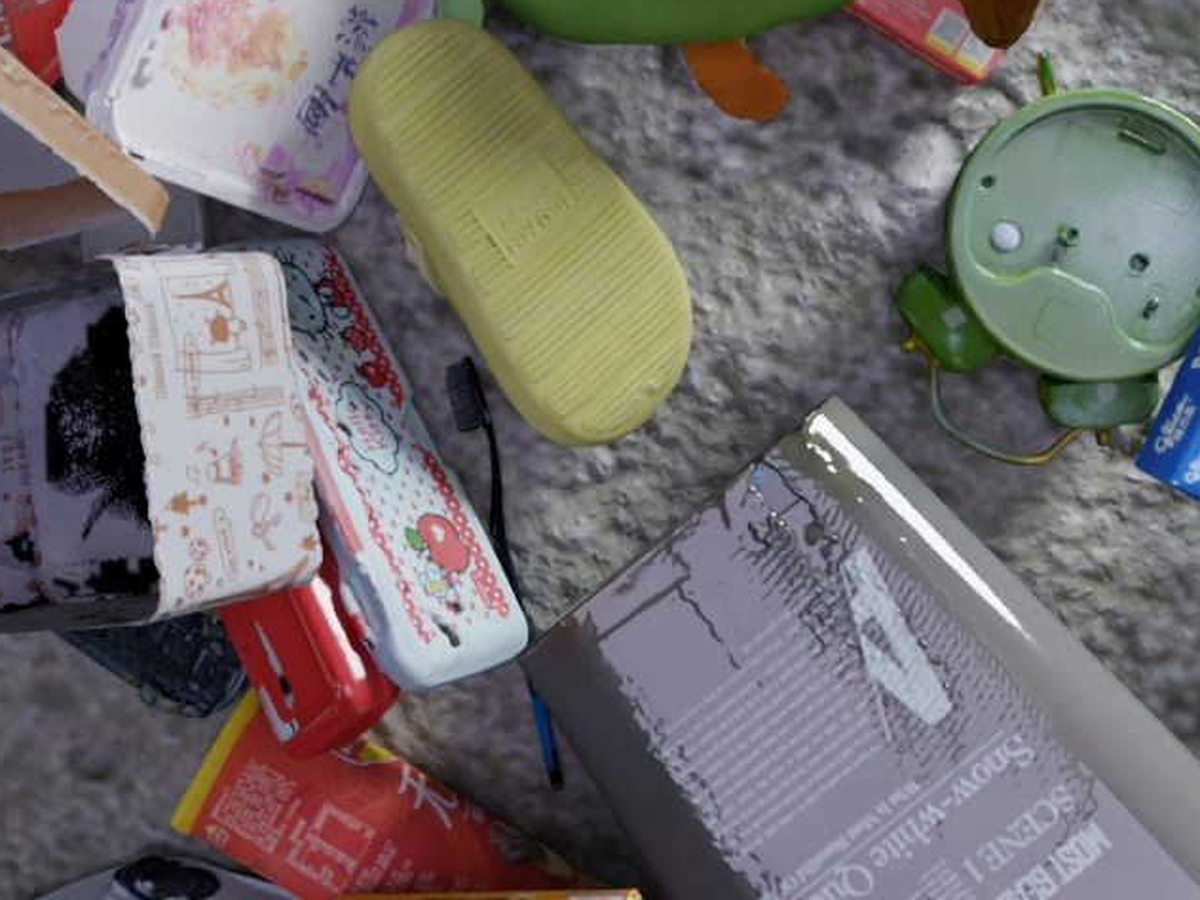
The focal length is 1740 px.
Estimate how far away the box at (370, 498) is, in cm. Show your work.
Edge pixels: (232, 246), (435, 688)
Physical size across the line of sight ≈ 19.9 cm
Apparent size = √((435 - 232)² + (688 - 246)²) = 486 px
Distance from the camera = focal length × physical size / apparent size = 1740 × 19.9 / 486 = 71.2 cm
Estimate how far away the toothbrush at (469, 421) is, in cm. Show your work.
Edge pixels: (452, 365), (562, 783)
Physical size across the line of sight ≈ 18.5 cm
Apparent size = √((562 - 452)² + (783 - 365)²) = 432 px
Distance from the camera = focal length × physical size / apparent size = 1740 × 18.5 / 432 = 74.5 cm
